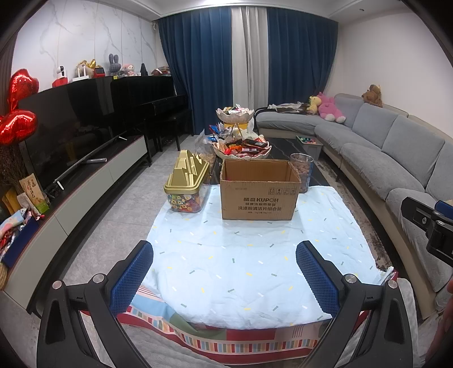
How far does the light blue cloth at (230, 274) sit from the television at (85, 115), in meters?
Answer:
1.672 m
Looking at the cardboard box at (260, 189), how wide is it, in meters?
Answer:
0.228 m
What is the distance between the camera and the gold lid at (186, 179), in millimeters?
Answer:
549 mm
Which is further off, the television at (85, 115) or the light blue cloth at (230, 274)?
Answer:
the television
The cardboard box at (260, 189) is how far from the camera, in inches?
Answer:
19.0 in
